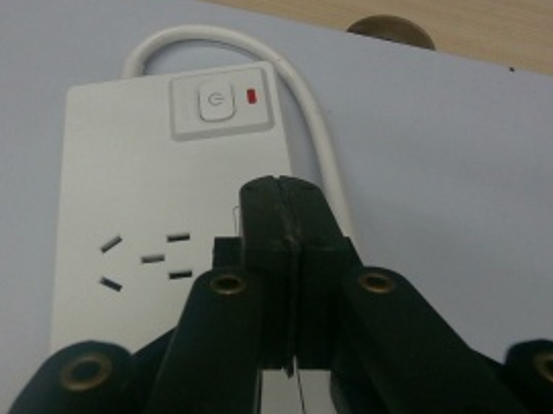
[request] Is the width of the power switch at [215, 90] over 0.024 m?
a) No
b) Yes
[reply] a
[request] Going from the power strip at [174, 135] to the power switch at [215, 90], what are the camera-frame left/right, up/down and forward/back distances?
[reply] right 0.015 m; up 0.018 m; forward 0.005 m
